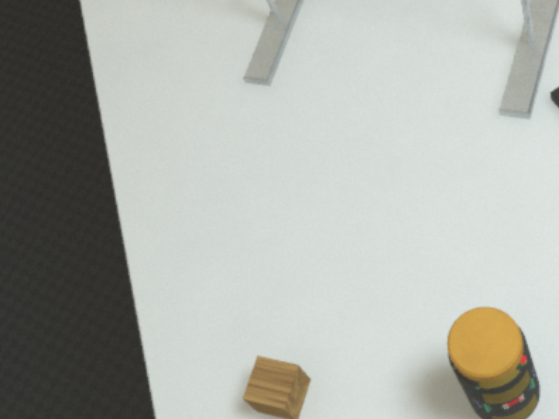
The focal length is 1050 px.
Operator: depth from camera for the spot at <290, 398>
Robot: Approximately 91.0 cm
Operator: distance from the spot at <7, 215> to the jar at <493, 366>?
Robot: Approximately 149.7 cm
Operator: How far off is the jar at <493, 366> from whoever took this picture?
Robot: Approximately 77.2 cm
